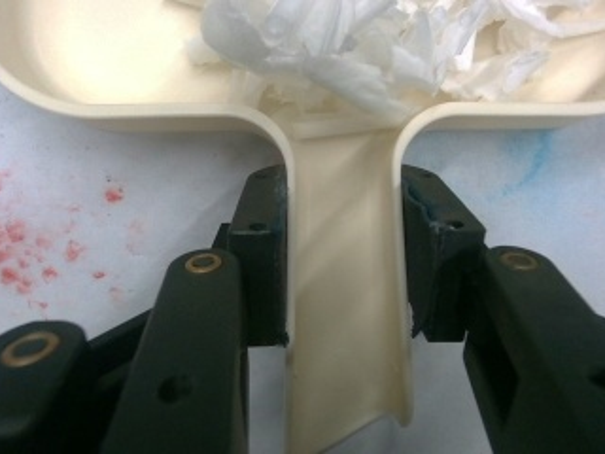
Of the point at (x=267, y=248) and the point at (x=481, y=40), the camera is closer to the point at (x=267, y=248).
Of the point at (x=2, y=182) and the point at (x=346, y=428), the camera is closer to the point at (x=346, y=428).
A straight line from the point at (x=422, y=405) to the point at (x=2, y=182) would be 12.6 centimeters long.
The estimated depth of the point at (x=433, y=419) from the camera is 10.3 centimeters.
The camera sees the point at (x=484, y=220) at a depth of 10.8 centimeters.
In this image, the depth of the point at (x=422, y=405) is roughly 10.4 centimeters.
